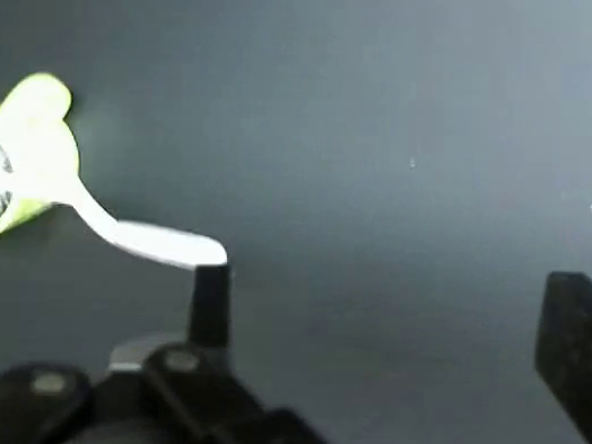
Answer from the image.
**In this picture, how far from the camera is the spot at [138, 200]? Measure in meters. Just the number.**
0.62

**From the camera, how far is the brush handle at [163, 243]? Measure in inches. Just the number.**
17

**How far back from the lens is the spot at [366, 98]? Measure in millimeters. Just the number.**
571

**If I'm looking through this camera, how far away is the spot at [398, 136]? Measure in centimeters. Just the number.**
57

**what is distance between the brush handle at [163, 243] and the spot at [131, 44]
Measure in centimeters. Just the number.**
22

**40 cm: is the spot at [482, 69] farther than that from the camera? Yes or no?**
Yes

